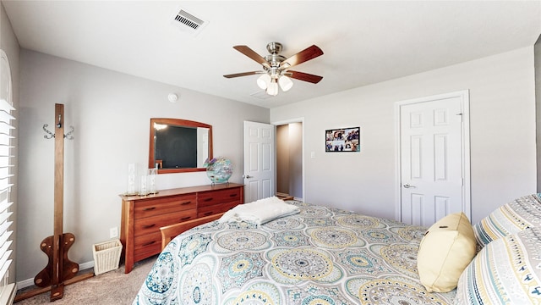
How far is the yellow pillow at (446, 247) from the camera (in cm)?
90.8
